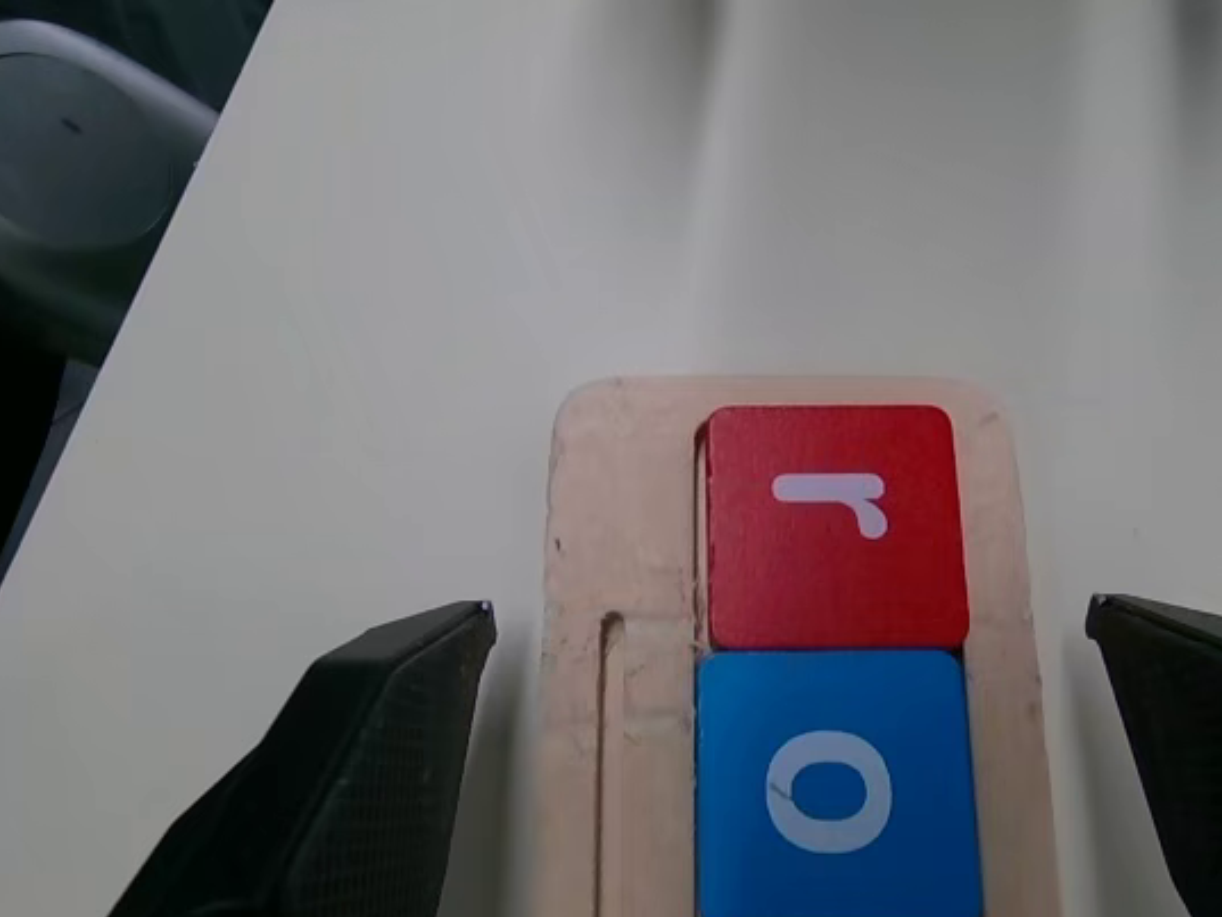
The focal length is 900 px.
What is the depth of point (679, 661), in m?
0.102
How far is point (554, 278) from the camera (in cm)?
14.8
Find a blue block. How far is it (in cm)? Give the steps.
Pixel: (838, 818)
Opposite edges: (696, 795), (971, 790)
Size in the image = sqrt((971 - 696)^2 + (795 - 790)^2) = 275 px
Physical size ≈ 2.9 cm
Depth = focal length * physical size / size in the image = 900 * 2.9 / 275 = 9.5 cm
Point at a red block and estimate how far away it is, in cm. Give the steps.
Pixel: (834, 499)
Opposite edges: (708, 526), (959, 526)
Size in the image = 959 - 708 = 251 px
Physical size ≈ 2.9 cm
Depth = focal length * physical size / size in the image = 900 * 2.9 / 251 = 10.4 cm
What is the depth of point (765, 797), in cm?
9.5
